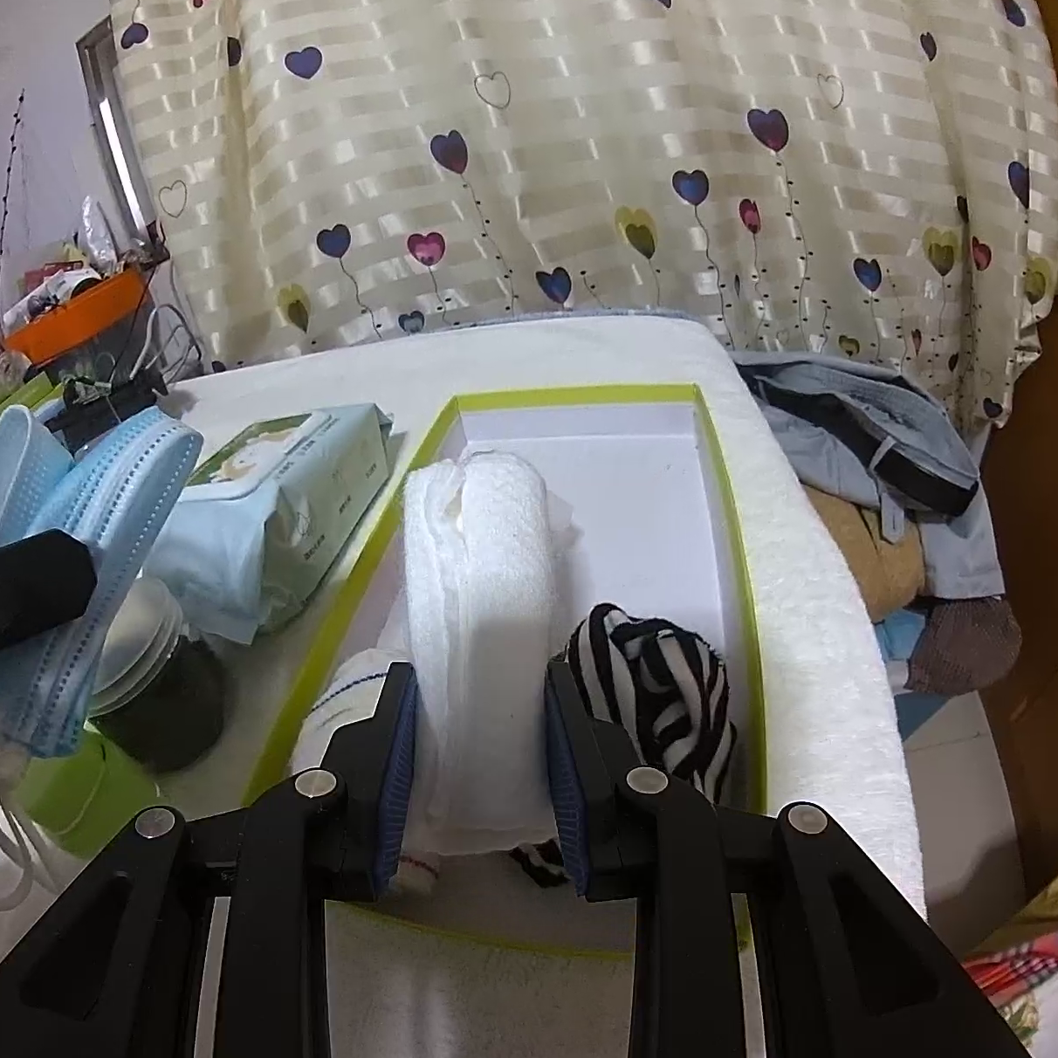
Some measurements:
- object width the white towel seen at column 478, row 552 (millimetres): 30
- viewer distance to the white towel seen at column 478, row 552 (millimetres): 127
